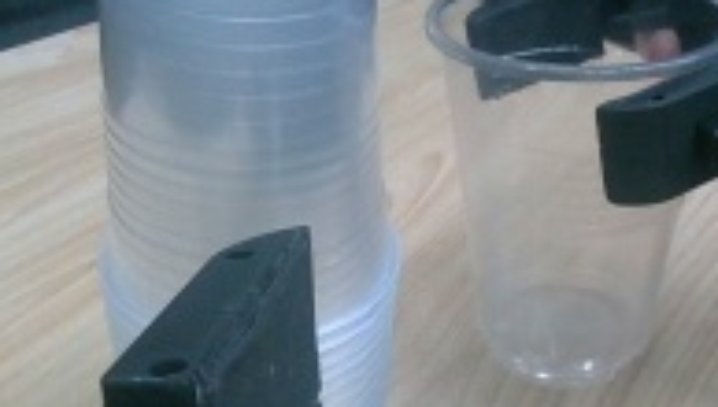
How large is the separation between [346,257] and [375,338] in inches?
1.14

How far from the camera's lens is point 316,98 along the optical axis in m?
0.164

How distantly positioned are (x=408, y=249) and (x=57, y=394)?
0.492 ft

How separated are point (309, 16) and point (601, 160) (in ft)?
0.211

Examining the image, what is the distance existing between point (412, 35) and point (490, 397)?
1.107 ft

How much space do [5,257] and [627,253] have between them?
0.847 feet

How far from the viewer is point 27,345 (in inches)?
11.95

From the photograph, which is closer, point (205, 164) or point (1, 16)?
point (205, 164)

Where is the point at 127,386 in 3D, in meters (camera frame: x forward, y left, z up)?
(0.073, 0.020, -0.016)

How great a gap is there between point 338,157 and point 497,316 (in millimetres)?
73

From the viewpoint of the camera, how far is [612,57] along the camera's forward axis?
0.218m

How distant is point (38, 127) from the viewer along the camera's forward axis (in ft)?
1.421

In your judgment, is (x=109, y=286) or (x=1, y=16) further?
(x=1, y=16)

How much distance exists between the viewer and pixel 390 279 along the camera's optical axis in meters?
0.200

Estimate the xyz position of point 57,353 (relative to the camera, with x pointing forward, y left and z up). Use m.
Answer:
(0.300, 0.105, -0.054)

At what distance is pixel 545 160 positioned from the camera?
0.180 meters

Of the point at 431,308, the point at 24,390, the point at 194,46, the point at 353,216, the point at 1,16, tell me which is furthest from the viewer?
the point at 1,16

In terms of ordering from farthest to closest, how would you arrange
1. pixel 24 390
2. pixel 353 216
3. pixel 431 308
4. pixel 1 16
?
pixel 1 16
pixel 431 308
pixel 24 390
pixel 353 216

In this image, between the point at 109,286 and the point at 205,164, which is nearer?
the point at 205,164

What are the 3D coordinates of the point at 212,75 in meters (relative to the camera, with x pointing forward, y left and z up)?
(0.158, 0.026, 0.023)

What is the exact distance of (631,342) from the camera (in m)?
0.209

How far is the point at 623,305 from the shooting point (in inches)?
7.87

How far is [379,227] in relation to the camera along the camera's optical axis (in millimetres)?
193
